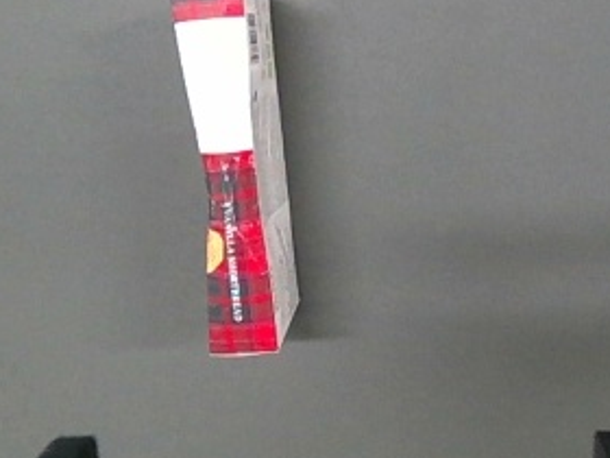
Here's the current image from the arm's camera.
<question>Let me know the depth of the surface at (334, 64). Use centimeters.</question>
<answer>The camera is 52.0 centimeters from the surface at (334, 64).</answer>
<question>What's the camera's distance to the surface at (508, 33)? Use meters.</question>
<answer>0.503 meters.</answer>
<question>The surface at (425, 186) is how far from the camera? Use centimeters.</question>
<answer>It's roughly 53.5 centimeters from the lens.</answer>
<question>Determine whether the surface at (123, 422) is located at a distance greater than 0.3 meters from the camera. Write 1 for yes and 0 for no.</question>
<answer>1</answer>
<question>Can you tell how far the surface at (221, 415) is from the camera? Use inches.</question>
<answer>23.2 inches or so.</answer>
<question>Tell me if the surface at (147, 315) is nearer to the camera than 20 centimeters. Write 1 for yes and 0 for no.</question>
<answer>0</answer>
